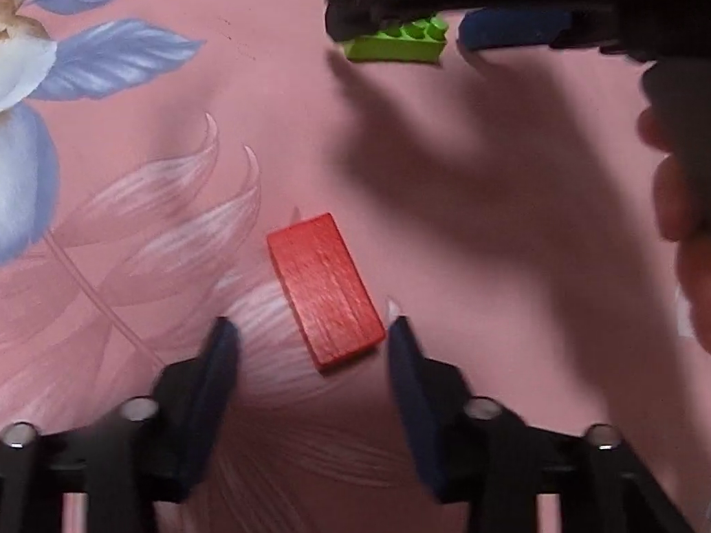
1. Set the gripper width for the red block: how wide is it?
~2.0 centimeters
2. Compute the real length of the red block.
~3.9 centimeters
